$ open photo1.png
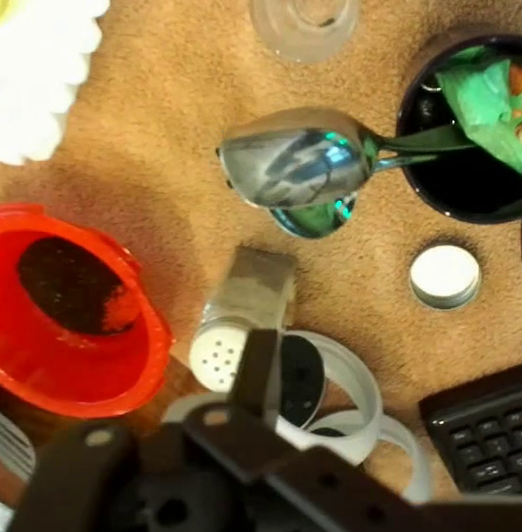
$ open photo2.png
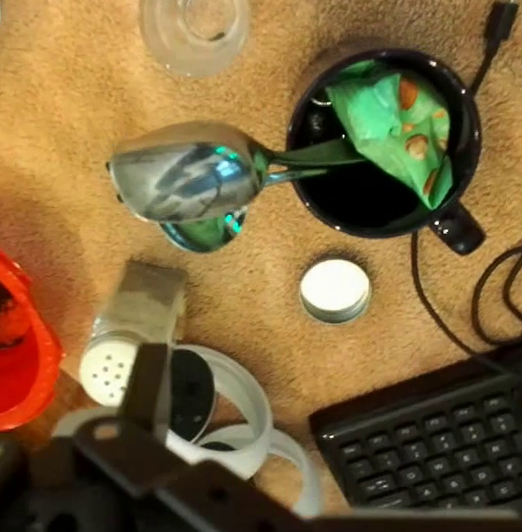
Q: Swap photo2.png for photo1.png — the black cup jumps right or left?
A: Right.
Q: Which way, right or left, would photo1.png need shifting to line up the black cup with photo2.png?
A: Left.
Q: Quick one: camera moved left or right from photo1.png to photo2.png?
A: Right.
